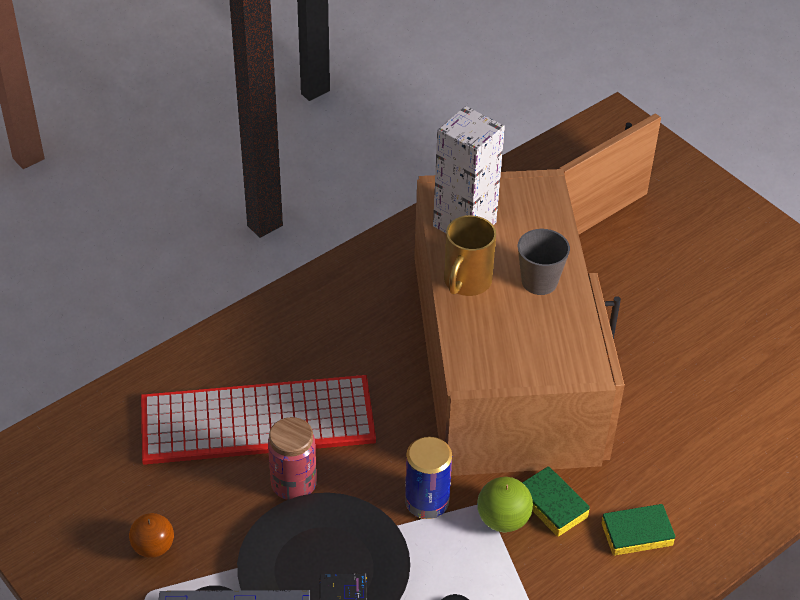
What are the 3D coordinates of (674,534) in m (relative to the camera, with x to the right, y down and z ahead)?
(0.401, 0.343, 2.245)

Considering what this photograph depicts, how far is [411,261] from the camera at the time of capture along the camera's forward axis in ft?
8.682

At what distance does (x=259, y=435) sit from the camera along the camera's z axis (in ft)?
7.770

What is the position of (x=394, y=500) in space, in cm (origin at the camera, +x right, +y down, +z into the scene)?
(-0.8, 30.1, 230.7)

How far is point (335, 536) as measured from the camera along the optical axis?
225.5 cm

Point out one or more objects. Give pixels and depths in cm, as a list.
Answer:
- jar (292, 458): 222.5 cm
- keyboard (252, 418): 238.7 cm

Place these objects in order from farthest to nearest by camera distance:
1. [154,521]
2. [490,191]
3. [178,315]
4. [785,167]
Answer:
1. [785,167]
2. [178,315]
3. [490,191]
4. [154,521]

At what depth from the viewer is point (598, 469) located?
2353mm

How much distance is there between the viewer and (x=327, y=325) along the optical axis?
2543mm

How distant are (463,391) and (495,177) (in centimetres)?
35.8

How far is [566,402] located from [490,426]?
118mm

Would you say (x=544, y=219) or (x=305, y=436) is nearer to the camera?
(x=305, y=436)

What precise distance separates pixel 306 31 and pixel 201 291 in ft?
2.432

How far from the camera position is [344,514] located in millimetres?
2273

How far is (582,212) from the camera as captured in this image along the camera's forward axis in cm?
265.4

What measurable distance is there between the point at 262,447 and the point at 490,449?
0.350 metres

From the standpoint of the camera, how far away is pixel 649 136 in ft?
8.686
